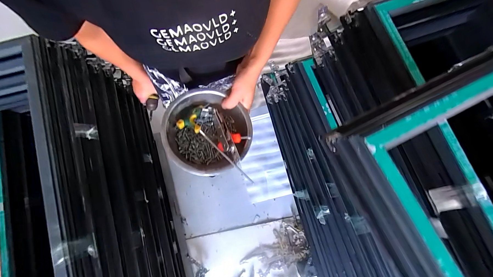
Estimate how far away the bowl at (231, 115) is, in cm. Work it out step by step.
Endpoints: (161, 132), (253, 132)
Physical size ≈ 19.7 cm
Size in pixels = 253 - 161 = 92 px
Focal length ≈ 220 px
Distance from the camera = focal length × physical size / size in pixels = 220 × 19.7 / 92 = 47.1 cm
